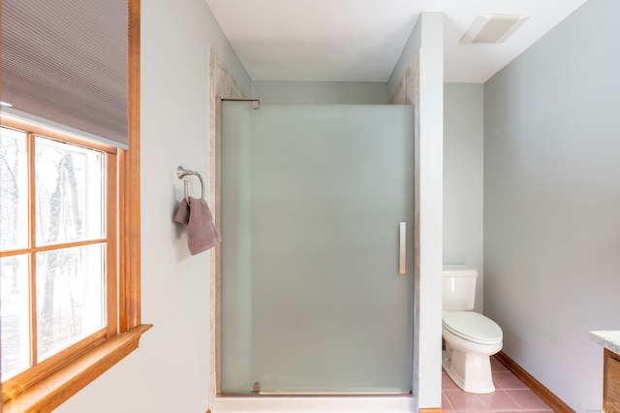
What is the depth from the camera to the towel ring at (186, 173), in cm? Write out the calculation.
Opposite edges: (177, 166), (205, 190)
Physical span across the line of sight ≈ 16.6 cm
Span in the image = √((205 - 177)² + (190 - 166)²) = 37 px
Focal length ≈ 300 px
Depth = focal length × physical span / span in the image = 300 × 16.6 / 37 = 134.6 cm
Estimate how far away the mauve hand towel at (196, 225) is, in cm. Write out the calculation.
Opposite edges: (183, 199), (205, 251)
Physical span across the line of sight ≈ 25.9 cm
Span in the image = √((205 - 183)² + (251 - 199)²) = 56 px
Depth = focal length × physical span / span in the image = 300 × 25.9 / 56 = 138.8 cm
